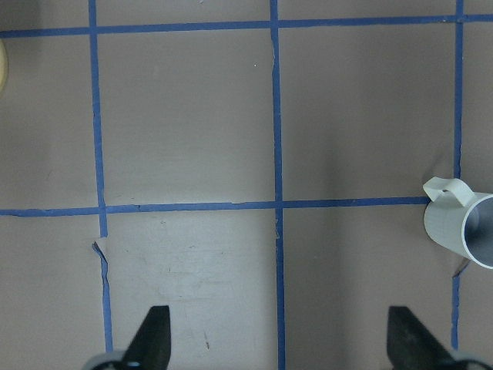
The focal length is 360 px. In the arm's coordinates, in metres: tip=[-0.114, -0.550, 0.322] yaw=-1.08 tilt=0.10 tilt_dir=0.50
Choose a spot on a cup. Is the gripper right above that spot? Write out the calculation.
Cup: pixel (462, 227)
Spot straight below the gripper: (260, 225)
Offset right in the image ≈ 0.218 m
Offset up in the image ≈ 0.006 m
Image right, in the arm's axes = (cos(yaw), sin(yaw)) = (cos(-1.08), sin(-1.08)) = (0.471, -0.882)
Image up, in the arm's axes = (-sin(yaw), cos(yaw)) = (0.882, 0.471)
Move = offset right * image right + offset up * image up = 0.218 * (0.471, -0.882) + 0.006 * (0.882, 0.471) = (0.108, -0.189) m
Goal = tip + move = (-0.114, -0.550) + (0.108, -0.189) = (-0.006, -0.739) m
Length of the move = sqrt(0.108^2 + (-0.189)^2) = 0.218 m
Lined up (within 0.02 m)? 0.218 >= 0.02, so no
